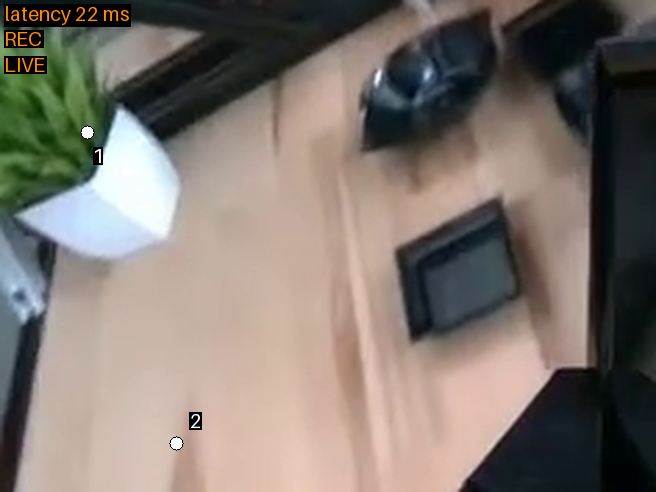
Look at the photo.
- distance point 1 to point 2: 19.4 centimetres
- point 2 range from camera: 49.3 centimetres
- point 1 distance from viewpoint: 56.6 centimetres
